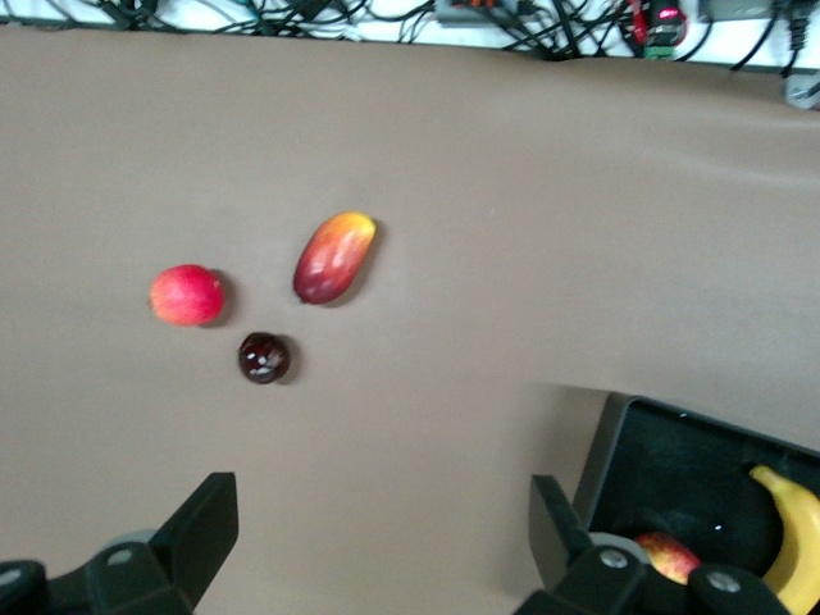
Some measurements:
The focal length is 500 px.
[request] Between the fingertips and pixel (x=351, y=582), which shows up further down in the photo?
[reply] Pixel (x=351, y=582)
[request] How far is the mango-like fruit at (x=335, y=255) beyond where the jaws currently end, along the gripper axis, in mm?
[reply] 393 millimetres
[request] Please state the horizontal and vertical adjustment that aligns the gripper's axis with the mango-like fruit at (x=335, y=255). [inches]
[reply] Left 3.1 inches and up 3.6 inches
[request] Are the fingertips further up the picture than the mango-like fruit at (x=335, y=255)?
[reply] No
